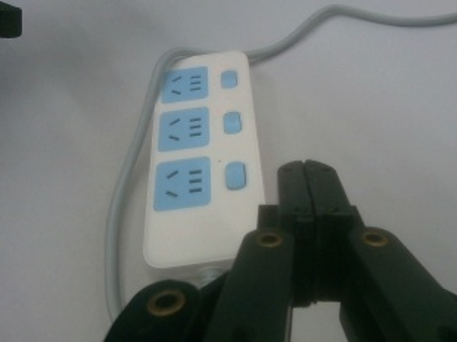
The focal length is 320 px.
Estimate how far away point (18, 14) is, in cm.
20.5
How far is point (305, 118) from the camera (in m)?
0.254
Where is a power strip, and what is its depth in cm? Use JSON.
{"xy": [205, 183], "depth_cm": 19.5}
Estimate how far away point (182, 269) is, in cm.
17.3
